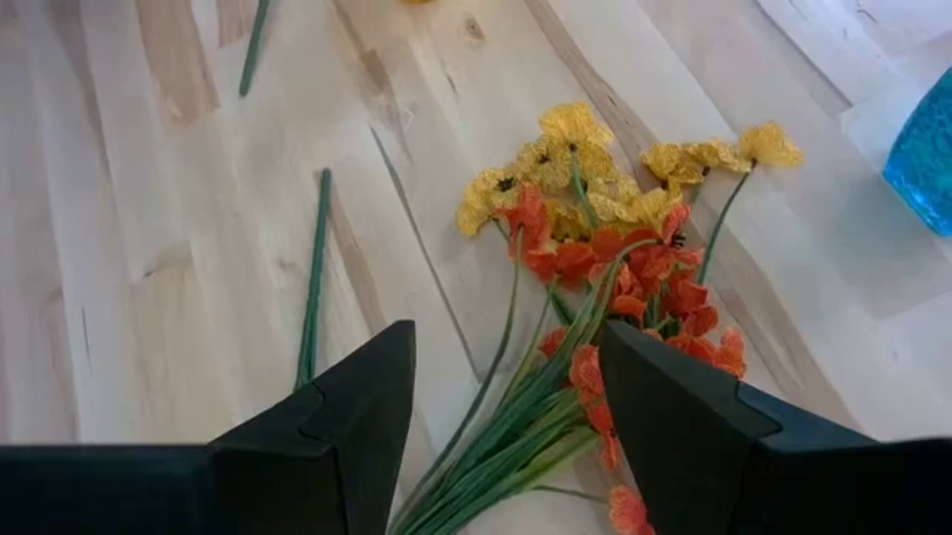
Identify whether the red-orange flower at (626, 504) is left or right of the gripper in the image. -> Right, judging by the image.
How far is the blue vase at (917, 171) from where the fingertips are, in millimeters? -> Estimated at 216 millimeters.
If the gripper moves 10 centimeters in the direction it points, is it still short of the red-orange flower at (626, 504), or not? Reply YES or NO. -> NO.
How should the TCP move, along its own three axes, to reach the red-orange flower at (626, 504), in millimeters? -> Shift 49 millimeters right, 99 millimeters down and 47 millimeters forward.
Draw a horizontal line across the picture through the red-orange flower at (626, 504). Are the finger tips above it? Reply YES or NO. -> YES.
